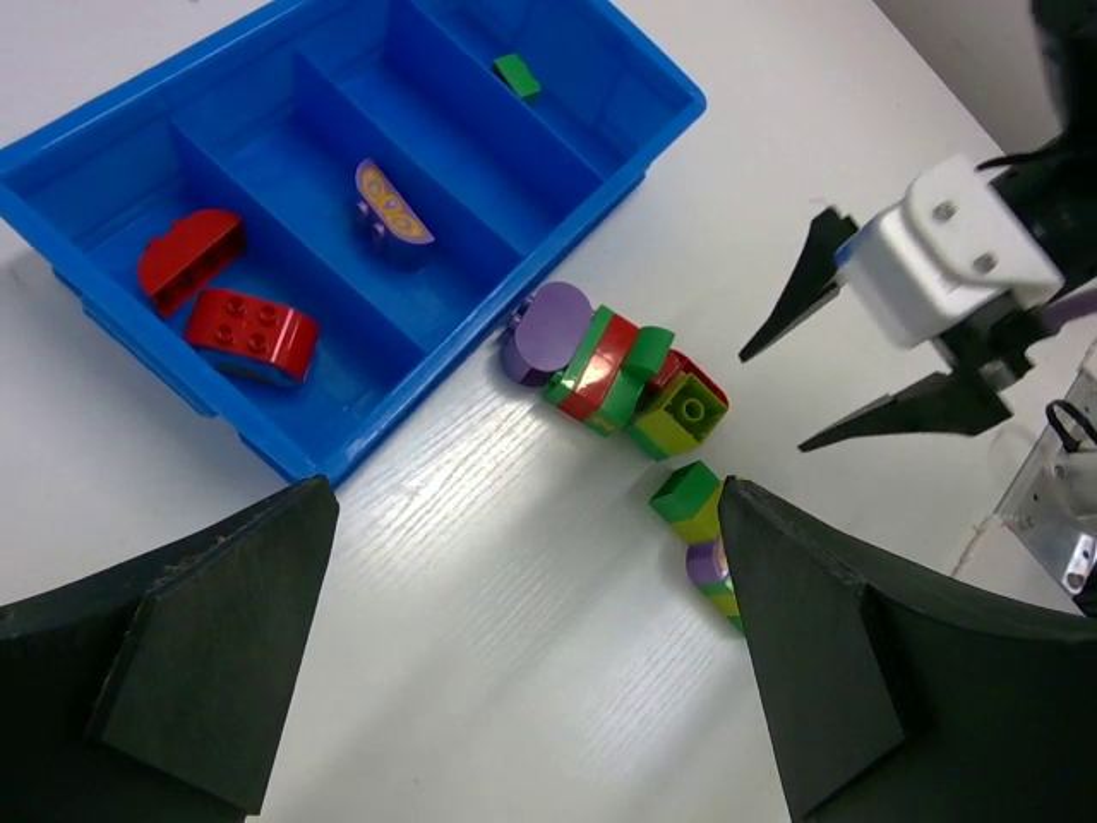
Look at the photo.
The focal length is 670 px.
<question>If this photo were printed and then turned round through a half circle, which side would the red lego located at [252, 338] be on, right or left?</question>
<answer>Right</answer>
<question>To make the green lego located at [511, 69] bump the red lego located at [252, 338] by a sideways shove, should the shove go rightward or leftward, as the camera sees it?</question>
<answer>Leftward</answer>
